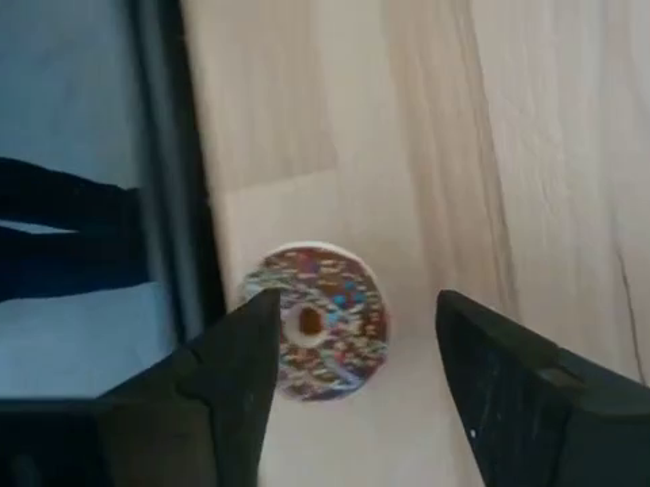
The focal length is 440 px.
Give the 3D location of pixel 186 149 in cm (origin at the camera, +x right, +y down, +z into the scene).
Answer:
(-5.2, -3.5, 16.3)

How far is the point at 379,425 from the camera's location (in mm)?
141

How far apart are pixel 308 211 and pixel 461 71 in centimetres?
6.3

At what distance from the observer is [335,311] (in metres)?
0.127

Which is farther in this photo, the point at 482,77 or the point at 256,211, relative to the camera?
the point at 256,211

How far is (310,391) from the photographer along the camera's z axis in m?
0.130

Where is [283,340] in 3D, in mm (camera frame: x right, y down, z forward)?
(-12, 29, 131)

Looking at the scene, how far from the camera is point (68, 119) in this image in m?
1.078

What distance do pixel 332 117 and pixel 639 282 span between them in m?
0.099

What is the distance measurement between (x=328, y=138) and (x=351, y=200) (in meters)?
0.022

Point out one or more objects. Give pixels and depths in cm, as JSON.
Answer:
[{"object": "sprinkled donut", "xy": [317, 337], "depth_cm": 12.8}]

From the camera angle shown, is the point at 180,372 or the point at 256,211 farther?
the point at 256,211

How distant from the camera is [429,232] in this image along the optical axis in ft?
0.438

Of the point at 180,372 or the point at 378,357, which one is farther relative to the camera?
the point at 378,357

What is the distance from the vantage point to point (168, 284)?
166mm

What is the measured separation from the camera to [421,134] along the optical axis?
0.134 m

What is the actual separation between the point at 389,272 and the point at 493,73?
6.5 cm

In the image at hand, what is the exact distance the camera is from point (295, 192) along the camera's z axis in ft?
0.488
